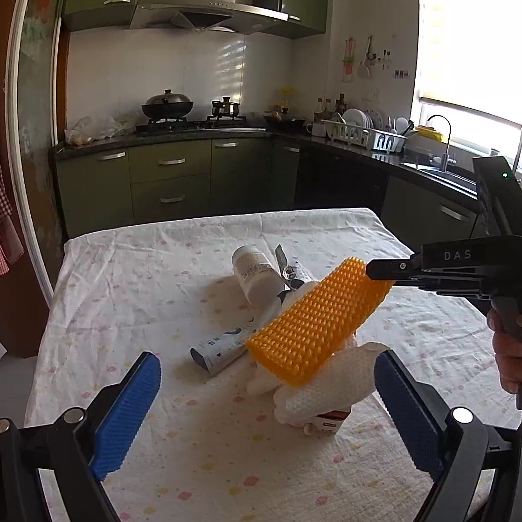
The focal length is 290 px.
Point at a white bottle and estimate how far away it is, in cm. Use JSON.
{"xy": [260, 282], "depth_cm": 31.7}
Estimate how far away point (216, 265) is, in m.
0.41
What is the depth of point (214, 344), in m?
0.26
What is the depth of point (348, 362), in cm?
19.8
